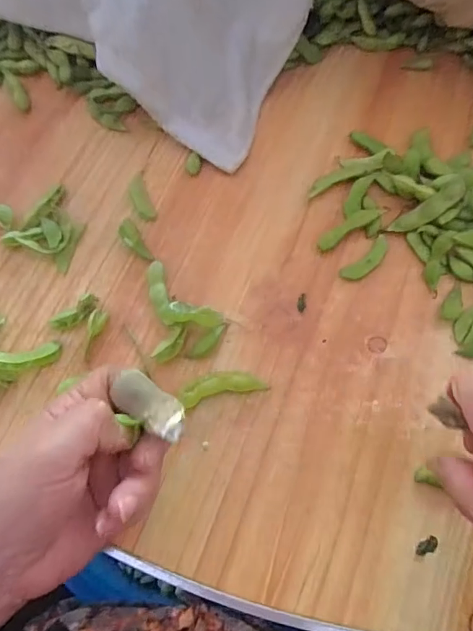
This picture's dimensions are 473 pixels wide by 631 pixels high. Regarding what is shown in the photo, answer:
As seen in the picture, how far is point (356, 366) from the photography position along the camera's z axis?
0.30 metres

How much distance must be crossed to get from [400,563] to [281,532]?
6.9cm

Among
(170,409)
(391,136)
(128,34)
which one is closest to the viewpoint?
(170,409)

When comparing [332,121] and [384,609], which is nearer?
[384,609]

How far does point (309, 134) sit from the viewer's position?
36.5cm

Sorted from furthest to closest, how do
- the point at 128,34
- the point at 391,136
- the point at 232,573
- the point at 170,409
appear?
1. the point at 391,136
2. the point at 128,34
3. the point at 232,573
4. the point at 170,409

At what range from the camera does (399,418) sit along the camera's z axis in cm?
28.6

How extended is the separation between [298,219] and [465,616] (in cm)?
26.5

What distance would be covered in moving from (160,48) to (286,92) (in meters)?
0.11

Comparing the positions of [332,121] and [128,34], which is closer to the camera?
[128,34]

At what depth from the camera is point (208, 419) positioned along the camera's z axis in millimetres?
287

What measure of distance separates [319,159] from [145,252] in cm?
15.5

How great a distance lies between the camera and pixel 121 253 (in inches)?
13.02

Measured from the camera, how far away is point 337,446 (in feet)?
0.92

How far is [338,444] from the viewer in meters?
0.28

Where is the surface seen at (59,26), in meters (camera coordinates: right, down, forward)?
(-0.143, -0.232, 0.364)

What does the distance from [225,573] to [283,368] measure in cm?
12.5

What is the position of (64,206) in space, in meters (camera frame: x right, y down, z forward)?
(-0.131, -0.083, 0.343)

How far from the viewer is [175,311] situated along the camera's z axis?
297mm

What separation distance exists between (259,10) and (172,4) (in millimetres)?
71

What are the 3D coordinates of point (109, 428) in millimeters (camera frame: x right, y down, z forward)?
(-62, 55, 221)

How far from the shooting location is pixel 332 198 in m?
0.34

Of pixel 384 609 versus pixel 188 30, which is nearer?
pixel 384 609
